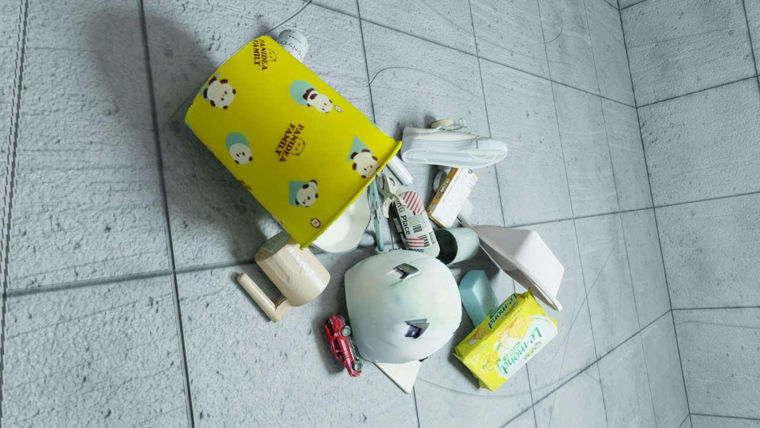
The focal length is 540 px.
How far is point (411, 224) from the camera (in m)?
1.135
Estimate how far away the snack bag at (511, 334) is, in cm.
129.2
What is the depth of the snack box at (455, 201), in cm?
129.6
